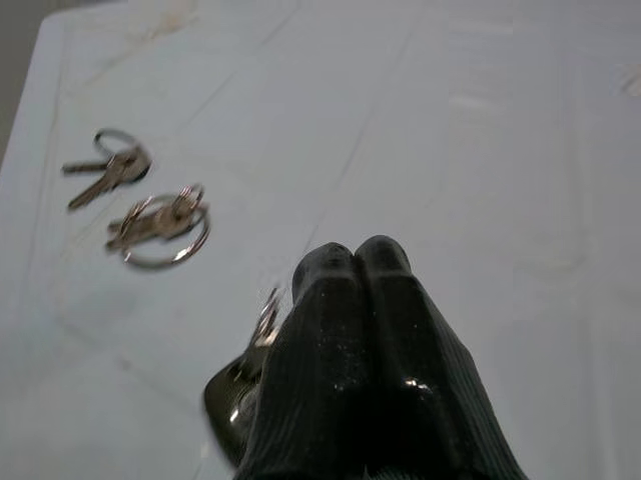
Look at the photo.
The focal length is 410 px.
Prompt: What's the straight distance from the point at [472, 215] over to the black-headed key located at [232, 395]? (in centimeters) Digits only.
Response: 13

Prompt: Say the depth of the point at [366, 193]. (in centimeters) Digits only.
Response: 20

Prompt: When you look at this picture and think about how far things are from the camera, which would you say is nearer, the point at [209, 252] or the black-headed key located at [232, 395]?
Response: black-headed key located at [232, 395]

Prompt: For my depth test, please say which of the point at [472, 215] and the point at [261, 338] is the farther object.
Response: point at [472, 215]

